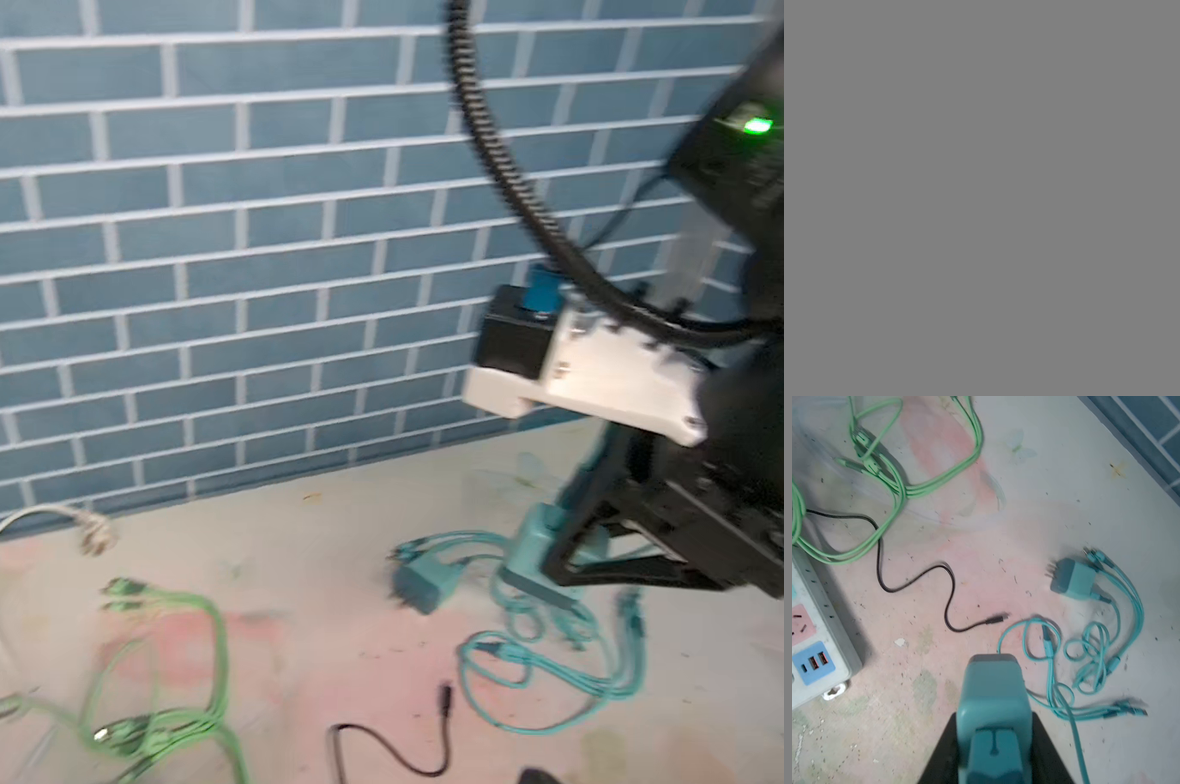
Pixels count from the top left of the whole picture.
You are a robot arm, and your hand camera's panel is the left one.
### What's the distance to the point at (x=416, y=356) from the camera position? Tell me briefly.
Roughly 29.6 in from the viewpoint.

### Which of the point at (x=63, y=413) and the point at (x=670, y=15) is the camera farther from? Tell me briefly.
That's the point at (x=670, y=15).

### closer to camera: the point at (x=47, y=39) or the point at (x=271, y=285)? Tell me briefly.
The point at (x=47, y=39) is closer.

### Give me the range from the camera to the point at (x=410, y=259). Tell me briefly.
I'd say 26.8 in.

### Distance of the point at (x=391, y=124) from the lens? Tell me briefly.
Approximately 23.4 in.

